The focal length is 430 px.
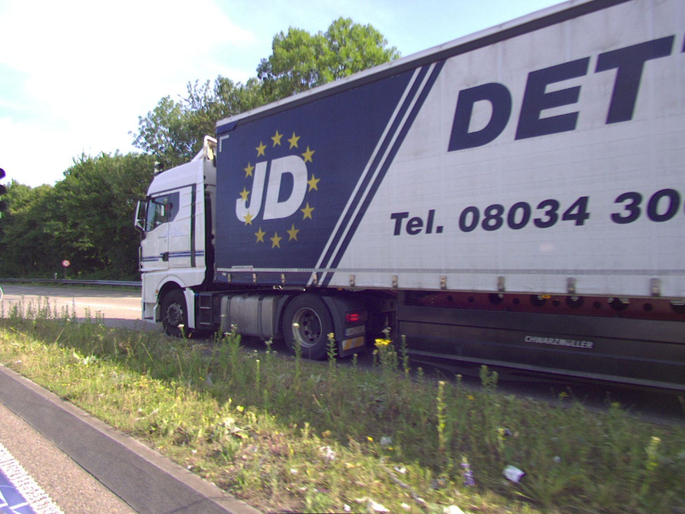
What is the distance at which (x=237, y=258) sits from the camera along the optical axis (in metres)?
7.23

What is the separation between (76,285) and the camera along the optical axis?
38553 mm

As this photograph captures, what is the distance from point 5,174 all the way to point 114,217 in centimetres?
3161

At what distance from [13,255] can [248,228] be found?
67.4m

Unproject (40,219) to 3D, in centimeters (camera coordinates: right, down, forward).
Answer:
(-3384, -410, 4624)

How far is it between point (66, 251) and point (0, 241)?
21.6 meters

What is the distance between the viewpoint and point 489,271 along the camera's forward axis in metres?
4.92

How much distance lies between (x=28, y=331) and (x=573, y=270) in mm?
9035

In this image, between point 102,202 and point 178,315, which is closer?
point 178,315

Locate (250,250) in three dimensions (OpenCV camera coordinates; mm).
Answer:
(-1547, -108, 7093)

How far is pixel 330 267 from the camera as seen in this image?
6.05 m

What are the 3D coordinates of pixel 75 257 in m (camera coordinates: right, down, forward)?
(-30.13, 0.02, 46.80)

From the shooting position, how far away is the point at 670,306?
5353 mm

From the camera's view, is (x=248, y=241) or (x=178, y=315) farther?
(x=178, y=315)

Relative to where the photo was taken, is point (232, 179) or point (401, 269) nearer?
point (401, 269)

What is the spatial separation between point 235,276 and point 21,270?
70864mm

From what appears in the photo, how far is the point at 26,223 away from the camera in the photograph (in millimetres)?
50420

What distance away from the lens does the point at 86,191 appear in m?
37.0

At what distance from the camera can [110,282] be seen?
41171 millimetres

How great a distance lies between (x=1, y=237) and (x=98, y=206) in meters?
33.4

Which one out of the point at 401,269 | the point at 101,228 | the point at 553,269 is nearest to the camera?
the point at 553,269

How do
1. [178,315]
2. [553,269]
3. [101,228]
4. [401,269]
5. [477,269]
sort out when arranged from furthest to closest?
[101,228]
[178,315]
[401,269]
[477,269]
[553,269]

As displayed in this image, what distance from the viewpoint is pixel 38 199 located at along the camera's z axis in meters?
55.9
